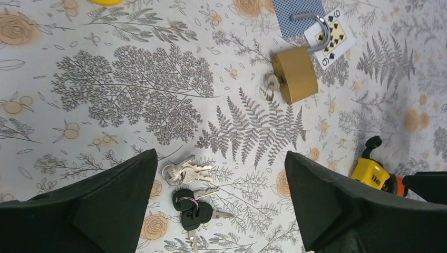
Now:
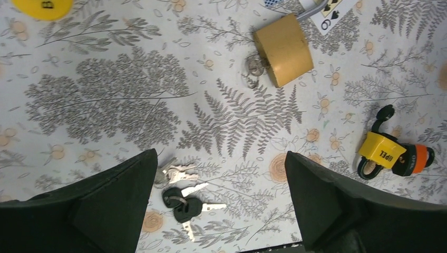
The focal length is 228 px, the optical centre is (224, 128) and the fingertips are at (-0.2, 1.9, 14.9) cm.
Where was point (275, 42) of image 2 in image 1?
[291, 65]
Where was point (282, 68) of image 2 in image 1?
[295, 87]
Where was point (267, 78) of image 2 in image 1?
[280, 95]
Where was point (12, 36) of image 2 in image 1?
[62, 10]
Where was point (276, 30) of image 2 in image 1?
[292, 56]
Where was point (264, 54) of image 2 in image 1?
[281, 72]
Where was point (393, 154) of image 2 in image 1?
[381, 179]
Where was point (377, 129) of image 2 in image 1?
[368, 155]
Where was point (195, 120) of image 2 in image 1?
[216, 122]
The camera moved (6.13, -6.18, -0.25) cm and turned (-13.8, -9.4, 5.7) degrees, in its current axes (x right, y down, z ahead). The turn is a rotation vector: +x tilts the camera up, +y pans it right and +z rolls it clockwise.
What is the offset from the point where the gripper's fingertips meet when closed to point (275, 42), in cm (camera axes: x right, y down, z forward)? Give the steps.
Same point in image 1: (291, 65)
Lens distortion: small
With the camera's turn undone = (291, 65) rotated by (13.8, 9.4, -5.7) degrees = (334, -17)
Shift in x = 334 − 275 = 59 px
Pixels from centre = 334 − 224 = 110 px
Depth = (focal length × move right − pixels from centre × move ahead) ÷ shift = (228 × 6.13 − 110 × (-0.25)) ÷ 59 = (1397.64 − (-27.5)) ÷ 59 = 1425.14 ÷ 59 = 24.2 cm
Right of the camera = (x − centre x) × depth ÷ focal length = (275 − 224) × 24.2 ÷ 228 = 5.4 cm
Down from the camera = (y − centre y) × depth ÷ focal length = (42 − 128) × 24.2 ÷ 228 = -9.1 cm
From the fingertips = (right, down, depth) − fingertips = (5.4, -9.1, 24.2) − (-0.2, 1.9, 14.9) = (5.6, -11.0, 9.3) cm
Between the fingers? no
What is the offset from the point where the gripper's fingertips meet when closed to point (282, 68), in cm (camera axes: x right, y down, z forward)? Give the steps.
Same point in image 1: (295, 87)
Lens distortion: small
With the camera's turn undone = (295, 87) rotated by (13.8, 9.4, -5.7) degrees = (339, 11)
Shift in x = 339 − 282 = 57 px
Pixels from centre = 339 − 224 = 115 px
Depth = (focal length × move right − pixels from centre × move ahead) ÷ shift = (228 × 6.13 − 115 × (-0.25)) ÷ 57 = (1397.64 − (-28.75)) ÷ 57 = 1426.39 ÷ 57 = 25.0 cm
Right of the camera = (x − centre x) × depth ÷ focal length = (282 − 224) × 25.0 ÷ 228 = 6.4 cm
Down from the camera = (y − centre y) × depth ÷ focal length = (68 − 128) × 25.0 ÷ 228 = -6.6 cm
From the fingertips = (right, down, depth) − fingertips = (6.4, -6.6, 25.0) − (-0.2, 1.9, 14.9) = (6.6, -8.5, 10.1) cm
Between the fingers? no
